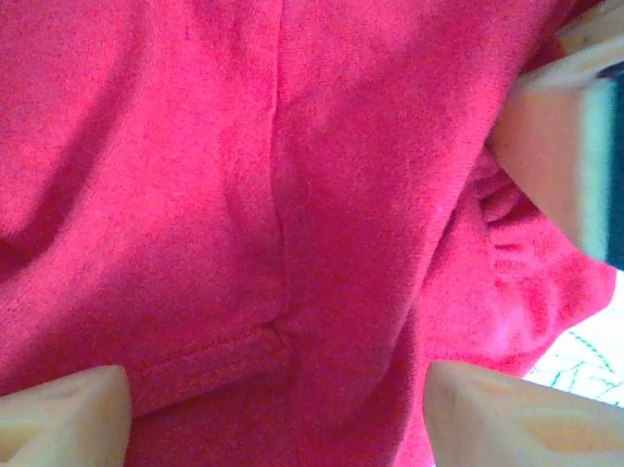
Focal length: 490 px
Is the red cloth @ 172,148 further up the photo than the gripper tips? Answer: yes
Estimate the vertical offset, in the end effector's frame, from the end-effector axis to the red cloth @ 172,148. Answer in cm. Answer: up 3.8
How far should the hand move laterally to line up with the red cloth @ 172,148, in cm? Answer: left 2.2
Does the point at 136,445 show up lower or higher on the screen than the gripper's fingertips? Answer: lower
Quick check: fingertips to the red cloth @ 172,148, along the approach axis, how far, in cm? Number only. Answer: 2.8
